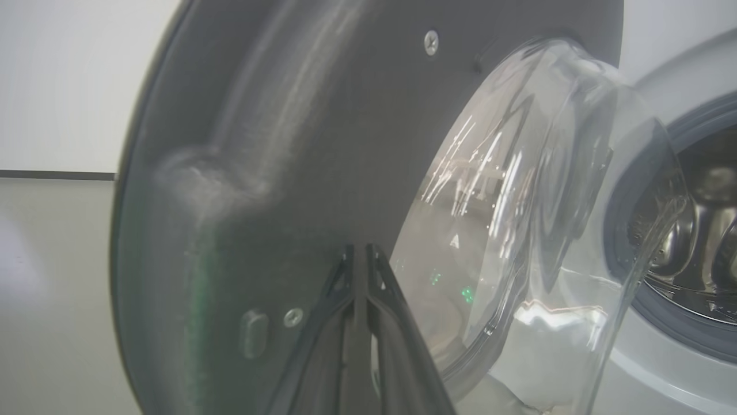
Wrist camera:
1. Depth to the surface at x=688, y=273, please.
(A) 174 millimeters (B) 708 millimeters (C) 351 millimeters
C
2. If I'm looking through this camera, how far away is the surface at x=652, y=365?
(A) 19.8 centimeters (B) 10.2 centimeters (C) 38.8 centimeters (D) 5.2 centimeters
C
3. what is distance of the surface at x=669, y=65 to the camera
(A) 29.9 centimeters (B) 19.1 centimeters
A
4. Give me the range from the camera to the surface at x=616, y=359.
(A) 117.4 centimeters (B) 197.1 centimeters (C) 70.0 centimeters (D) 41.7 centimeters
D
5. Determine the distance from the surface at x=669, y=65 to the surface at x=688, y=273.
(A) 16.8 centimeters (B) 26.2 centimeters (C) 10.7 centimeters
B
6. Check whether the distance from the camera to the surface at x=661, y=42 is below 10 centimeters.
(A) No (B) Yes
A
